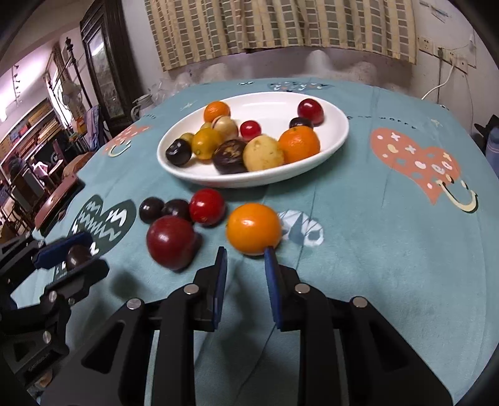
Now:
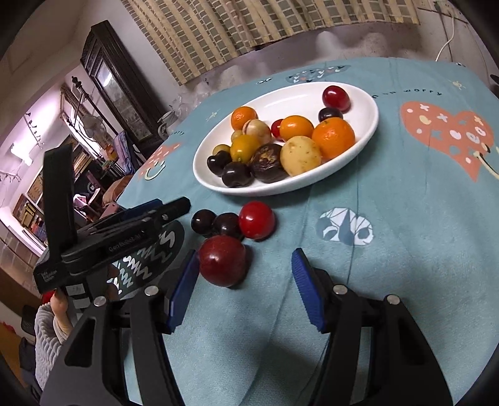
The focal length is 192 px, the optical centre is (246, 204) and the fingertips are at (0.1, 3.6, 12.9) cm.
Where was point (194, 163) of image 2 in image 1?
[159, 147]
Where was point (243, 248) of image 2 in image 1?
[193, 233]
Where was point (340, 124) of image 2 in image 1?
[308, 133]
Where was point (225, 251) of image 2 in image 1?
[175, 233]
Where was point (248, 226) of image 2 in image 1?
[198, 212]
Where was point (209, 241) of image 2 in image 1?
[160, 222]
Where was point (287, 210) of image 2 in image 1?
[241, 204]
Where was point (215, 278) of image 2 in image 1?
[161, 259]
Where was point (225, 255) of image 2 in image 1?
[174, 238]
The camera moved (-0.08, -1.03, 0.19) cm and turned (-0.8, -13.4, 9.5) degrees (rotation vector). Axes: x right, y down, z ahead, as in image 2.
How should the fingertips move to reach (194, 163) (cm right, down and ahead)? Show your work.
Same point in image 1: (159, 147)
Lens distortion: too large to triangulate
Estimated depth ≈ 25.3 cm
Right of the camera ≈ -7.3 cm
Down from the camera ≈ -5.5 cm
Offset = (right, down, depth) - fingertips = (-7.3, -5.5, 25.3) - (0.1, 3.6, 12.9) = (-7.4, -9.1, 12.4) cm
Would the fingertips close on that exact spot? no
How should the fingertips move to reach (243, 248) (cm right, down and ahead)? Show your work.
Same point in image 1: (193, 233)
Lens distortion: small
Without the rotation = (193, 233) rotated by (0.8, 13.4, -9.5) degrees = (244, 234)
Parallax in y = 234 - 248 = -14 px
Pixels from centre = 234 - 204 = 30 px
Depth = (focal length · move down - pixels from centre · move ahead) / parallax = (192 · (-1.03) - 30 · 0.19) / (-14) = (-197.76 - 5.7) / (-14) = -203.46 / (-14) = 14.5 cm
Right of the camera = (x - centre x) · depth / focal length = (243 - 246) · 14.5 / 192 = -0.2 cm
Down from the camera = (y - centre y) · depth / focal length = (248 - 204) · 14.5 / 192 = 3.3 cm
Offset = (right, down, depth) - fingertips = (-0.2, 3.3, 14.5) - (0.1, 3.6, 12.9) = (-0.3, -0.3, 1.6) cm
Would the fingertips close on that exact spot? no
